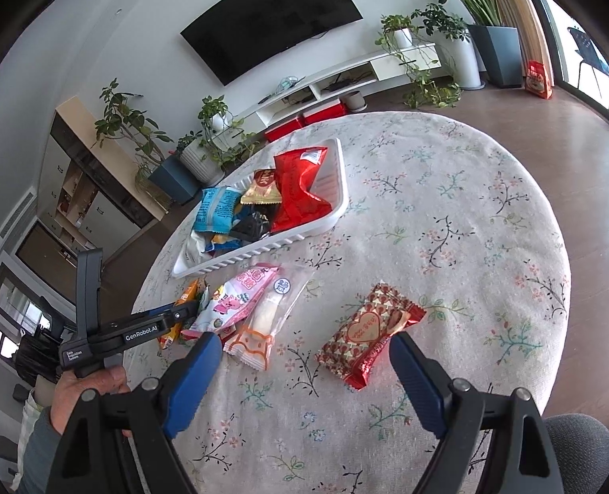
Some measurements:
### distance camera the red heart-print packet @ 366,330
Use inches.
6.0 inches

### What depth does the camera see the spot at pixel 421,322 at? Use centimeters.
14.8 centimeters

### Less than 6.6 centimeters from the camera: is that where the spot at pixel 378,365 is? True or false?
false

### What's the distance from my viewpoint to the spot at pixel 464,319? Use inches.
5.1 inches

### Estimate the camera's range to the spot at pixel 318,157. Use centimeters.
29.0 centimeters

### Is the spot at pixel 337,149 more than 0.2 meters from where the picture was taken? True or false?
true

